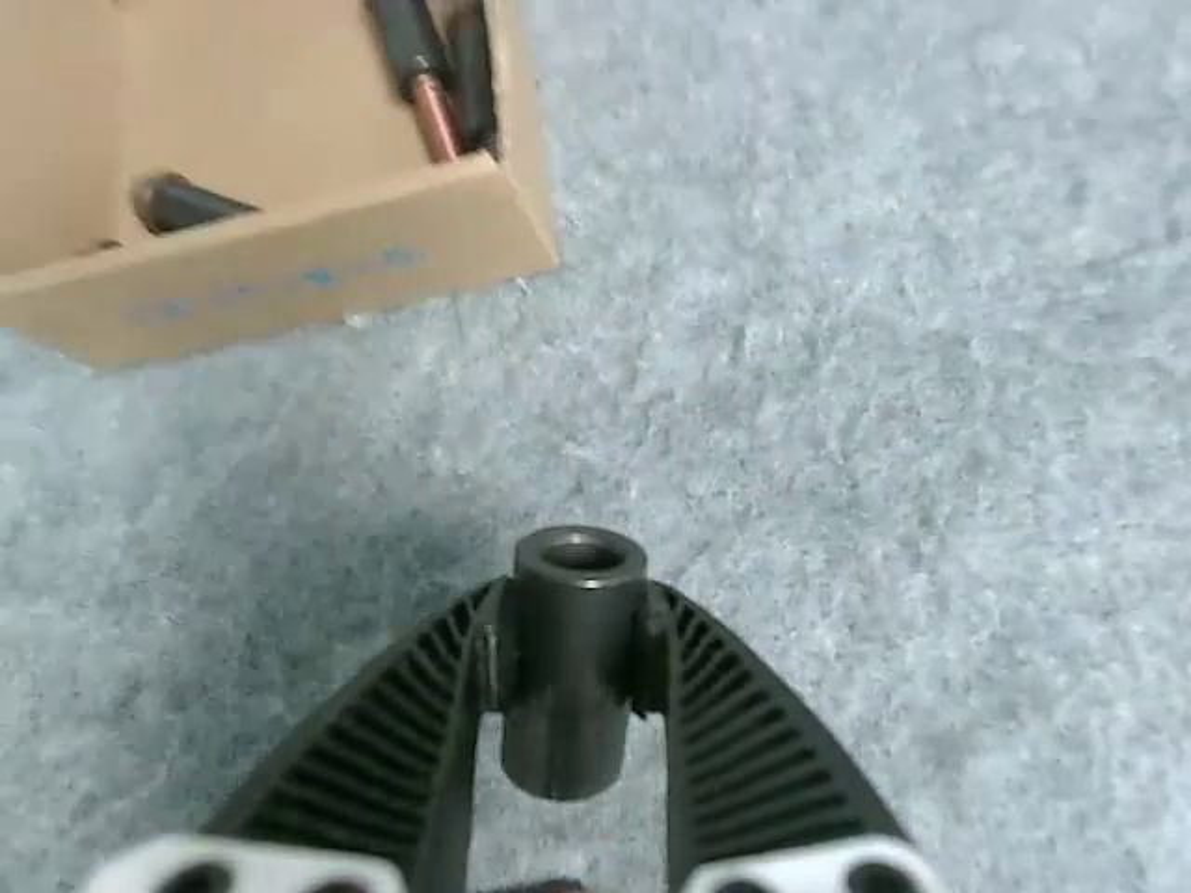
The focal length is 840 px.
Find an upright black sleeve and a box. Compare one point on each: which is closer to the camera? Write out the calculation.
Upright black sleeve: pixel (572, 668), depth ≈ 12.1 cm
Box: pixel (280, 270), depth ≈ 22.0 cm
Compare the depths: 12.1 < 22.0
Closer to the camera: upright black sleeve
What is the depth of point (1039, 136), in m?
0.22
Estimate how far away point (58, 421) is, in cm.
26.3
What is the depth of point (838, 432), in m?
0.21
